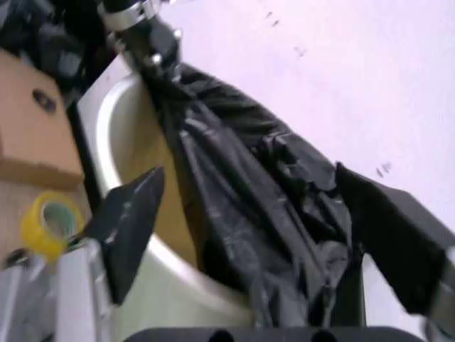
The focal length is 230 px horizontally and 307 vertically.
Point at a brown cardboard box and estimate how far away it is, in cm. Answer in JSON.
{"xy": [38, 151], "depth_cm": 56.2}
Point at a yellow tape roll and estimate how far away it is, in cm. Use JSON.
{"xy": [54, 219], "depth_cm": 56.6}
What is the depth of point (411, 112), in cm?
46.5
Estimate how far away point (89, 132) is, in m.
0.76
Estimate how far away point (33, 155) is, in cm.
54.5
